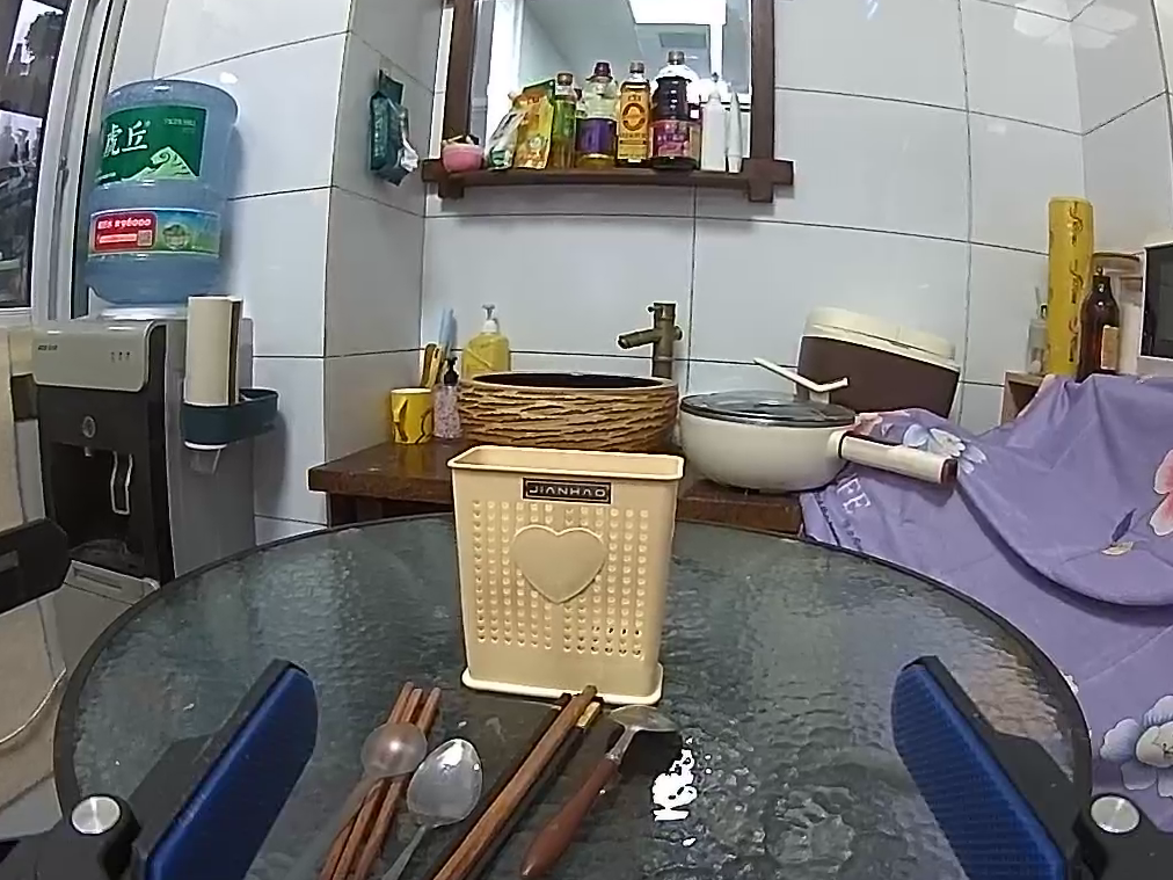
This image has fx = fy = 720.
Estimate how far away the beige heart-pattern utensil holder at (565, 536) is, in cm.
45.6
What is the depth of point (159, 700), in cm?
39.3
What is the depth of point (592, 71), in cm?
139.6
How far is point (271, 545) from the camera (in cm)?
72.7
